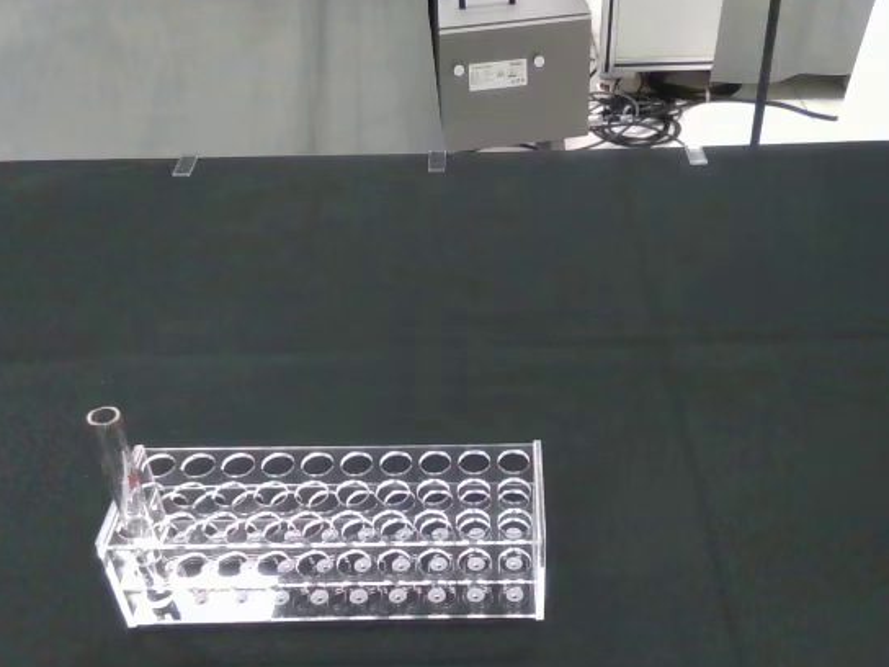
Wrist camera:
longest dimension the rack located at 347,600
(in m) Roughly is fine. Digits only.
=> 0.25
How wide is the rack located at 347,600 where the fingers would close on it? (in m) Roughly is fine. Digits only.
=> 0.10
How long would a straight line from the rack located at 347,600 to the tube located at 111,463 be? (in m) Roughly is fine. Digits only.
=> 0.16
